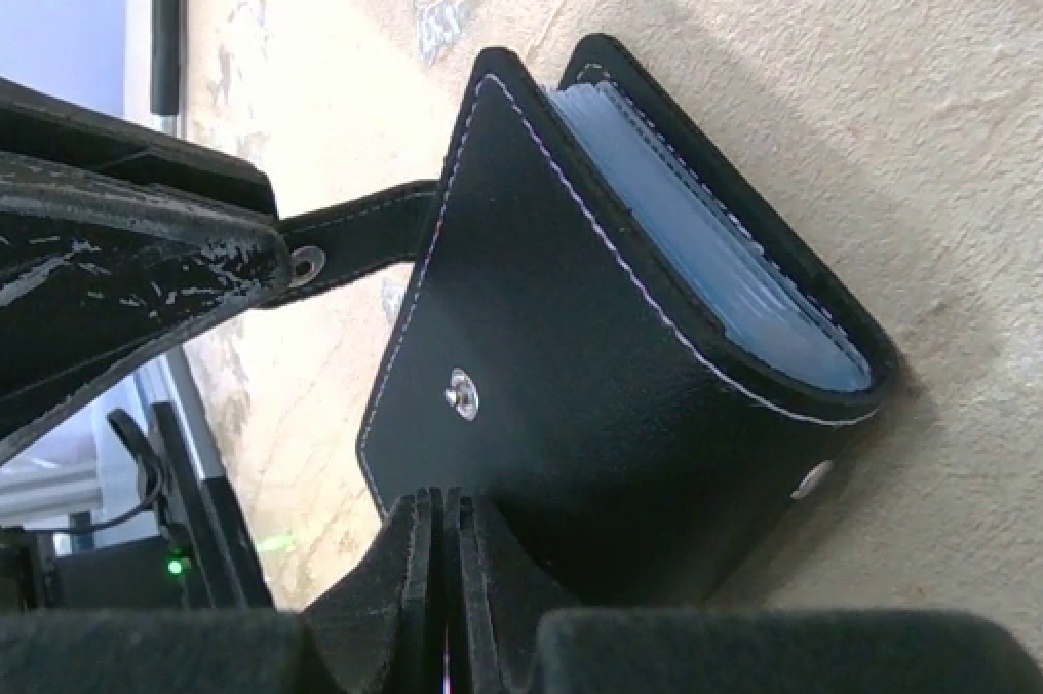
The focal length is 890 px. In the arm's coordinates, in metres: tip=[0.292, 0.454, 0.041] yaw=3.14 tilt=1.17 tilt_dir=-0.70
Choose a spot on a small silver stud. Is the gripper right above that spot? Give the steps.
Small silver stud: pixel (460, 393)
Spot straight below the gripper: (588, 496)
Error right in the picture ≈ -0.003 m
Error up in the picture ≈ 0.021 m
Picture right, in the arm's axes = (cos(yaw), sin(yaw)) = (cos(3.14), sin(3.14)) = (-1.000, 0.002)
Picture up, in the arm's axes = (-sin(yaw), cos(yaw)) = (-0.002, -1.000)
Move = error right × picture right + error up × picture up = -0.003 × (-1.000, 0.002) + 0.021 × (-0.002, -1.000) = (0.003, -0.021) m
Target = tip + move = (0.292, 0.454) + (0.003, -0.021) = (0.295, 0.433) m
Distance to move = √(0.003² + (-0.021)²) = 0.021 m
Lined up (within 0.02 m)? 0.021 ≥ 0.02, so no
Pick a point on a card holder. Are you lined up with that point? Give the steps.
Card holder: pixel (635, 368)
Spot straight below the gripper: (588, 496)
Error right in the picture ≈ 0.040 m
Error up in the picture ≈ 0.031 m
Picture right, in the arm's axes = (cos(yaw), sin(yaw)) = (cos(3.14), sin(3.14)) = (-1.000, 0.002)
Picture up, in the arm's axes = (-sin(yaw), cos(yaw)) = (-0.002, -1.000)
Move = error right × picture right + error up × picture up = 0.040 × (-1.000, 0.002) + 0.031 × (-0.002, -1.000) = (-0.040, -0.031) m
Target = tip + move = (0.292, 0.454) + (-0.040, -0.031) = (0.252, 0.423) m
Distance to move = √((-0.040)² + (-0.031)²) = 0.051 m
Lined up (within 0.02 m)? 0.051 ≥ 0.02, so no
